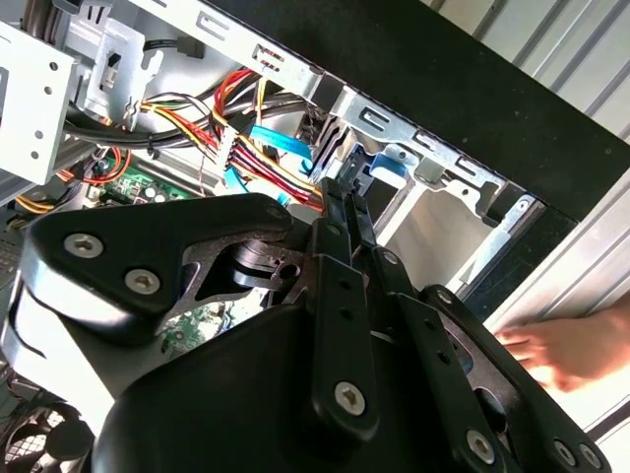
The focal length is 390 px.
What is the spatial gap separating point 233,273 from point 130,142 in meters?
0.196

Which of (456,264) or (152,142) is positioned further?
(152,142)

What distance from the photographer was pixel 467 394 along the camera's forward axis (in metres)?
0.079

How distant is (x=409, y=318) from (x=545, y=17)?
0.305 m

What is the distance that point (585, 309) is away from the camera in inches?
16.38

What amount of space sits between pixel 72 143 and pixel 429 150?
0.800 feet

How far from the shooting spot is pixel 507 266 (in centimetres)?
18.2

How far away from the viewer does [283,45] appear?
13.8 cm

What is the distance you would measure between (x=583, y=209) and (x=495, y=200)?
1.46 inches

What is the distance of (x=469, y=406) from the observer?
0.076m

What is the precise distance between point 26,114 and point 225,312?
0.269 meters

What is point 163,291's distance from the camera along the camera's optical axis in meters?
0.071

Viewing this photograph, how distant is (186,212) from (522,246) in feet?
0.497

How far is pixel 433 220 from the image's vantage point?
0.923ft

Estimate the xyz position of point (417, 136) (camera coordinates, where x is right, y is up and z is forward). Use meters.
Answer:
(0.043, 0.040, 0.159)

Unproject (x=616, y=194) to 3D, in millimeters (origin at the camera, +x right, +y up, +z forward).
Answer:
(280, 37, 356)

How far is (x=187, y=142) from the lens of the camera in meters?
0.277

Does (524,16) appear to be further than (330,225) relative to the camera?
Yes

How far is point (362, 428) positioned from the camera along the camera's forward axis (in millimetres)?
61

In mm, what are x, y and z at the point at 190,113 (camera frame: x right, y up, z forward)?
(-99, 97, 310)

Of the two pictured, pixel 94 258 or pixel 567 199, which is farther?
pixel 567 199

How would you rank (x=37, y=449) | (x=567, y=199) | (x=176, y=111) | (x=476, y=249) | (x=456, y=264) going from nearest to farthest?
(x=567, y=199)
(x=476, y=249)
(x=456, y=264)
(x=176, y=111)
(x=37, y=449)

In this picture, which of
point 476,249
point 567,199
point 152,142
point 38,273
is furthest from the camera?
point 152,142
